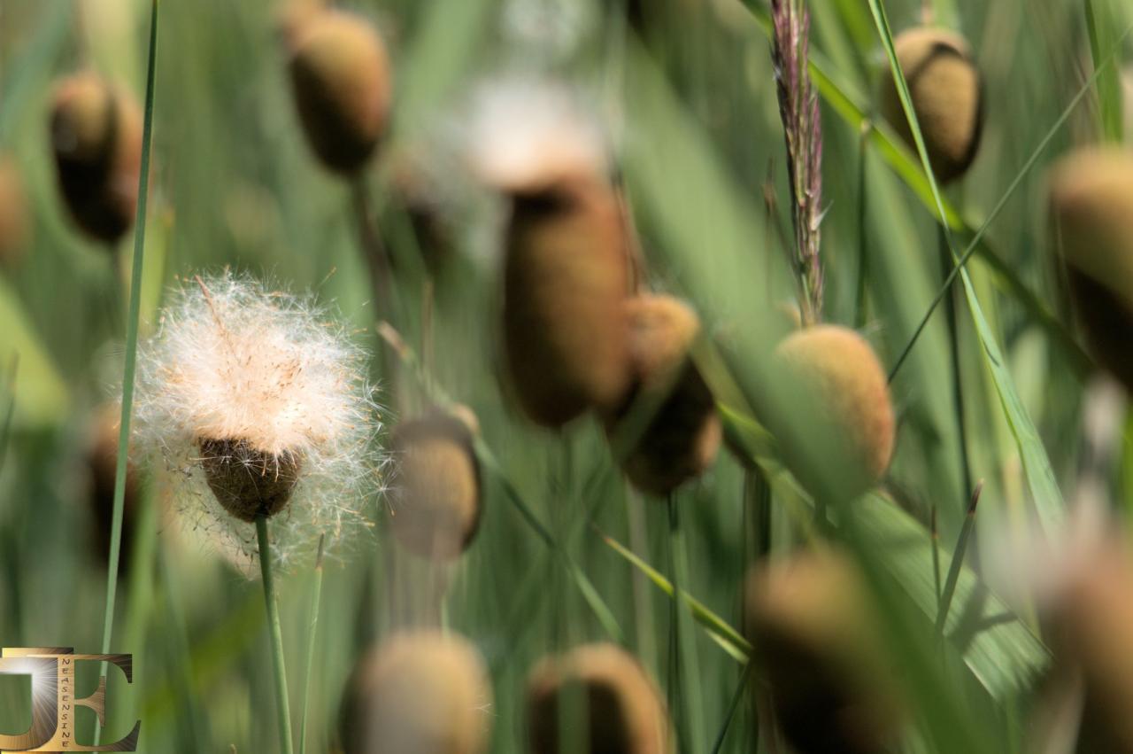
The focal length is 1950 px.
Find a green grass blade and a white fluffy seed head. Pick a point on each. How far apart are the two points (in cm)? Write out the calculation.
Green grass blade: pixel (695, 604), depth ~ 34.7 cm
White fluffy seed head: pixel (262, 408), depth ~ 32.1 cm
Offset across the image ~ 8.1 cm
Depth offset = 34.7 - 32.1 = 2.6 cm
Total distance = sqrt(offset across the image**2 + depth offset**2) = sqrt(8.1**2 + 2.6**2) = 8.5 cm
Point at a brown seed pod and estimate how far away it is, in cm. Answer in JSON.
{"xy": [566, 297], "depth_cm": 31.5}
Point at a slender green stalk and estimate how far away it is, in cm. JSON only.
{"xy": [958, 559], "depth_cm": 31.8}
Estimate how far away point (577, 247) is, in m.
0.316
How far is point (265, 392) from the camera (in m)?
0.325
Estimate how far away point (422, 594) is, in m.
0.352
